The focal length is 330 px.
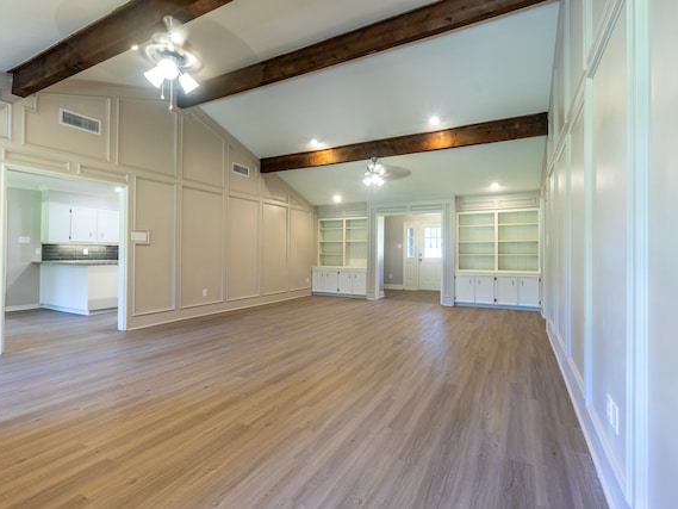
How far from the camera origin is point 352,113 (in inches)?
216

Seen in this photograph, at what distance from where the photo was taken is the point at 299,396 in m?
2.77

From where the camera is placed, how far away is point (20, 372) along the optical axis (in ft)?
11.2

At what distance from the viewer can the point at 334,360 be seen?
366 centimetres

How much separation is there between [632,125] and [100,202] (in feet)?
30.5

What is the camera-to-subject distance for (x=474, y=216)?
7827mm

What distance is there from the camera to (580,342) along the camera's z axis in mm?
2289

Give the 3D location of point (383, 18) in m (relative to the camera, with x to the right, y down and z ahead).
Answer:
(0.47, -2.49, 3.49)

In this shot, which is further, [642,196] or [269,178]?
[269,178]

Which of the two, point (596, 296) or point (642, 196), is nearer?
point (642, 196)

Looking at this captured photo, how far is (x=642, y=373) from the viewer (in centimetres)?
118

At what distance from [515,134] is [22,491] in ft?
20.5

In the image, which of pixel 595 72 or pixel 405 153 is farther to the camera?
pixel 405 153

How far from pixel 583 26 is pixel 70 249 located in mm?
9305

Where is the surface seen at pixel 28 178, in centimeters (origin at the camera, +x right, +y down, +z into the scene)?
(-549, -135, 616)

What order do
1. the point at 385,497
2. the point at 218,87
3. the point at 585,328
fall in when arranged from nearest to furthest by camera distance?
the point at 385,497, the point at 585,328, the point at 218,87

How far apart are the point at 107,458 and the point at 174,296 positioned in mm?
4098

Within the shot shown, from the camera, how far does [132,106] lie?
517cm

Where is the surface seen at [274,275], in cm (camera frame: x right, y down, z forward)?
(-151, 51, 799)

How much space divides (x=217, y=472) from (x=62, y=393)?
1954 mm

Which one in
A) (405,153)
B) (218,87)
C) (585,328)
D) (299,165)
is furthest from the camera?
(299,165)

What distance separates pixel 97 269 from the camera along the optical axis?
651 cm

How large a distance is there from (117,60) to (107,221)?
4.73 metres
